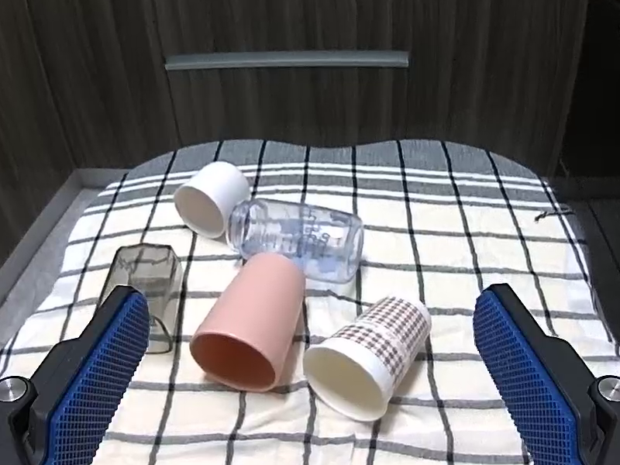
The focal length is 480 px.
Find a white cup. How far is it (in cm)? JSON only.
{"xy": [211, 194], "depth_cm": 49.1}
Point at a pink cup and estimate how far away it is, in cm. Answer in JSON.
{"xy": [254, 346], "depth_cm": 32.7}
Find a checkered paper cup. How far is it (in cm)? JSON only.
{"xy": [357, 366], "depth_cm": 30.9}
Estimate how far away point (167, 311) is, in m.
0.437
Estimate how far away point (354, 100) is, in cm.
115.6
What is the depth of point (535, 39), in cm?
100.2
